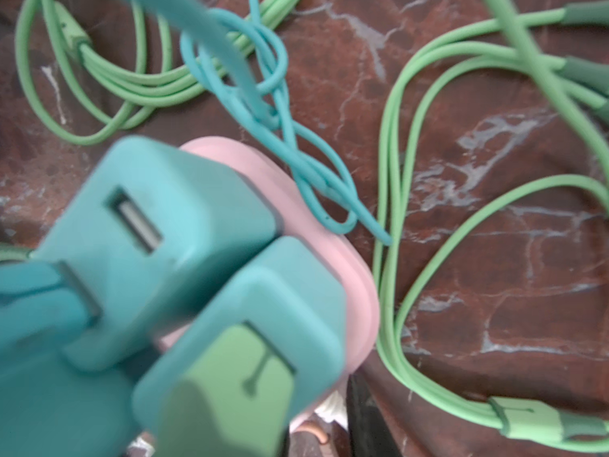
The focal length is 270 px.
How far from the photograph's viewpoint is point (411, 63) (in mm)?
107

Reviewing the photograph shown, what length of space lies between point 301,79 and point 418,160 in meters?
0.06

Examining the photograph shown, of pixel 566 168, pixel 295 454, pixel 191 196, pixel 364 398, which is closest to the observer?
pixel 191 196

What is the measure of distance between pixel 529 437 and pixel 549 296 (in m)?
0.05

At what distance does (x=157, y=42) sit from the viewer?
12.7cm

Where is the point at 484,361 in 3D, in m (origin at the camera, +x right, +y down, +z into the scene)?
(0.079, 0.054, 0.115)

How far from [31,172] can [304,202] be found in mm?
148

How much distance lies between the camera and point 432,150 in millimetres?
112

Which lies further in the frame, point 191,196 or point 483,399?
point 483,399

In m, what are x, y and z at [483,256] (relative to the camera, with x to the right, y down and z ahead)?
(0.076, 0.011, 0.112)

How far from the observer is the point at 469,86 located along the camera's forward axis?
10.7cm

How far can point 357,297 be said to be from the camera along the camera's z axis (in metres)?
0.09

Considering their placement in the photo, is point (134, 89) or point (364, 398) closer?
point (364, 398)

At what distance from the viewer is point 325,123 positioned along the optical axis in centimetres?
11.8

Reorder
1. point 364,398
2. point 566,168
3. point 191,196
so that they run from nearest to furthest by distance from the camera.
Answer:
point 191,196 < point 364,398 < point 566,168

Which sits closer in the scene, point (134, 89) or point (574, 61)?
point (574, 61)

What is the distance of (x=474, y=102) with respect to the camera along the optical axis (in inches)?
4.24

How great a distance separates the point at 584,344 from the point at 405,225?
87 mm

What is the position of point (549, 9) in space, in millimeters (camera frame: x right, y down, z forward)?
(94, -78, 101)

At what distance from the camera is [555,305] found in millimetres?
109

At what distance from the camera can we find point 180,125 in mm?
129

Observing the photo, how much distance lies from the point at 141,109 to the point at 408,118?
0.390 feet

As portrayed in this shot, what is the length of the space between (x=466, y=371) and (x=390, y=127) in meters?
0.10
